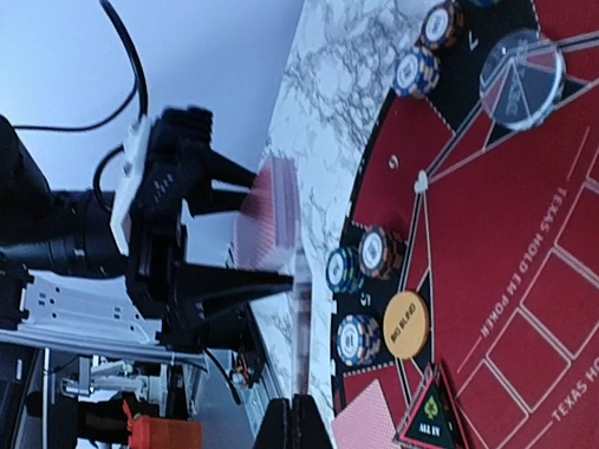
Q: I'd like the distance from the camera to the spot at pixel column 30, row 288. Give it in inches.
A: Close to 17.3 in.
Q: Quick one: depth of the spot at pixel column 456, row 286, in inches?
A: I'd say 9.6 in.
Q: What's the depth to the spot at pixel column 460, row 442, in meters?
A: It's roughly 0.207 m from the lens.
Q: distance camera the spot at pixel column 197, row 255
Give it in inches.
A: The depth is 32.0 in.
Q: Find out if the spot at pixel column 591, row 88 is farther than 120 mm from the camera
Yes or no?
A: yes
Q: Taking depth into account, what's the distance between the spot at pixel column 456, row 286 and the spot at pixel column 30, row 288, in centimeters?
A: The distance is about 48.5 cm.
